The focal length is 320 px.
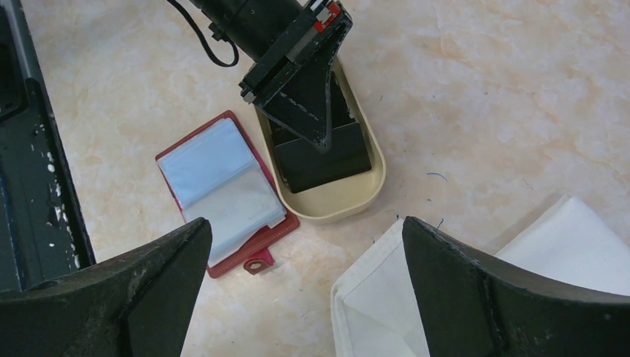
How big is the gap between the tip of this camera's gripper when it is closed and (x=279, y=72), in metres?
0.14

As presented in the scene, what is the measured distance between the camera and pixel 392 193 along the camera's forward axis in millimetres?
326

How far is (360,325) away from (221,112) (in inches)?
10.74

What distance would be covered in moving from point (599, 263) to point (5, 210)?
1.982 feet

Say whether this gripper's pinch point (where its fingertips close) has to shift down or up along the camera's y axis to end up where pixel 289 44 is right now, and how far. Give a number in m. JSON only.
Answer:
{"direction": "up", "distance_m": 0.116}

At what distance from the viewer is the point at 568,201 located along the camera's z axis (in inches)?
10.66

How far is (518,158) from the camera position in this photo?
1.049 feet

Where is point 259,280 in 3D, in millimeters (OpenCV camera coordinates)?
(-55, 98, 318)

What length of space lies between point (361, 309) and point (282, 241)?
0.10 meters

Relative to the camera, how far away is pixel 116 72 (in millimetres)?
414

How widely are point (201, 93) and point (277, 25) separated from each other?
19.1cm

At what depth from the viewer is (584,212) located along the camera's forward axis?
0.27 metres

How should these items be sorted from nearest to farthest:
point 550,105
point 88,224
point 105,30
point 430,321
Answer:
point 430,321 → point 550,105 → point 88,224 → point 105,30

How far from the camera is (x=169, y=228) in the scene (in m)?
0.34

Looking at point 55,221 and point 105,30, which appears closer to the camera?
point 55,221

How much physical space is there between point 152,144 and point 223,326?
8.69 inches

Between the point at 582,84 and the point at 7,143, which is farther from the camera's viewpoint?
the point at 7,143

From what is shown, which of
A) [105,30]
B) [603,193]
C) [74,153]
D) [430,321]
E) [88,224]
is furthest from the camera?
[105,30]

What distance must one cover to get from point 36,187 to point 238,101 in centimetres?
26.2

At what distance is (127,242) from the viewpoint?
34.7cm

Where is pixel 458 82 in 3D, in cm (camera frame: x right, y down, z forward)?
(15.6, -10.7, 35.0)

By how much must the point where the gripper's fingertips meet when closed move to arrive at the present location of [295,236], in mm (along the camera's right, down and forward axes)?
(-16, 35, 177)

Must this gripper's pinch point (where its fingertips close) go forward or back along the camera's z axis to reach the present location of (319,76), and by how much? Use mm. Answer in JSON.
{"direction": "forward", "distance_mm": 111}

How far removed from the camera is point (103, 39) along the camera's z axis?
433 mm

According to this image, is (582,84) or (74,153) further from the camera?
(74,153)

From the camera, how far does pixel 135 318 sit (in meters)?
0.09

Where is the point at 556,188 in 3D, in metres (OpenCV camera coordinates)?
(0.233, 0.007, 0.307)
